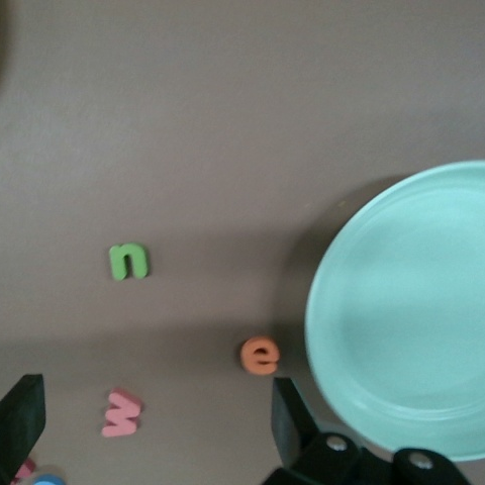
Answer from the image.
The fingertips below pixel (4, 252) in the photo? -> Yes.
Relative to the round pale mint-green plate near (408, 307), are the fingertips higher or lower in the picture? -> The fingertips are lower in the picture.
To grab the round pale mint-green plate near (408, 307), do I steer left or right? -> It's right for the round pale mint-green plate near (408, 307).
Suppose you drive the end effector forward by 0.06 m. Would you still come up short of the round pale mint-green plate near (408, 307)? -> Yes.
